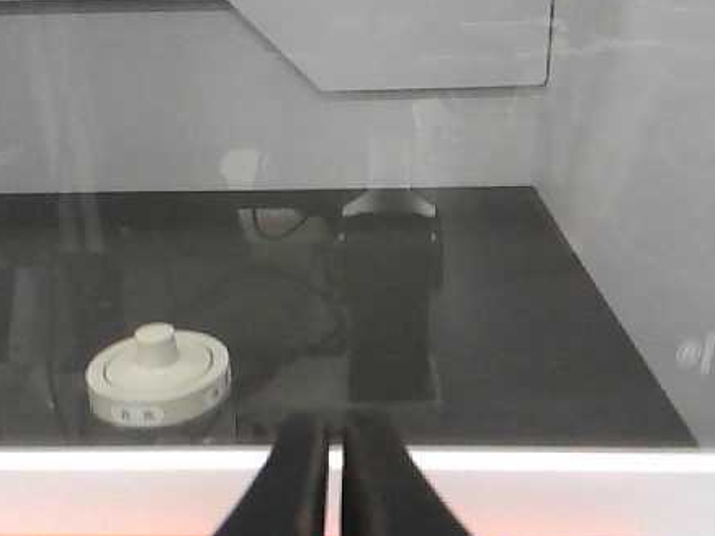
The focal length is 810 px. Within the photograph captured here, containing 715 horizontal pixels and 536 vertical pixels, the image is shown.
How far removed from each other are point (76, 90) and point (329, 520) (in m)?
0.753

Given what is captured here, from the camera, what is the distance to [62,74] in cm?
90.0

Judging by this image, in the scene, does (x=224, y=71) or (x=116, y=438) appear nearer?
(x=116, y=438)

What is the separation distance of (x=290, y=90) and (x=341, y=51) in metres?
0.073

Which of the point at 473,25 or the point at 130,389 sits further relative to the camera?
the point at 473,25

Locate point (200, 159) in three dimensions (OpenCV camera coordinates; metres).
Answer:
(-0.179, -0.124, 0.918)

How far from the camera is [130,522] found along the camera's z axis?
0.325 meters

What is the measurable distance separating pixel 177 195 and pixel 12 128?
0.205 meters

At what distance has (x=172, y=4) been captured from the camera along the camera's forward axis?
0.873m

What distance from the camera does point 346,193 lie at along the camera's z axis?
0.897 meters

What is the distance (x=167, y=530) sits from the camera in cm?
32.8

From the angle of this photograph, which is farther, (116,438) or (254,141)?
(254,141)

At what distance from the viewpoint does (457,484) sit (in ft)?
1.041

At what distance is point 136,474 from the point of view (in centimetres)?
31.8

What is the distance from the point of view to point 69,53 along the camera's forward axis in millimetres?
891

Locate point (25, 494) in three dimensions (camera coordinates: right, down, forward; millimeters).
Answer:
(-132, 90, 319)

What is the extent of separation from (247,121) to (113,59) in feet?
0.530

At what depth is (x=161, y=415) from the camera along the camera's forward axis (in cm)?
32.7

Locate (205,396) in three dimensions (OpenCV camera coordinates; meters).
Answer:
(-0.066, 0.056, 0.348)

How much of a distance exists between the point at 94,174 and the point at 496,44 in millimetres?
473

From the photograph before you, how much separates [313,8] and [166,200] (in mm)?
264
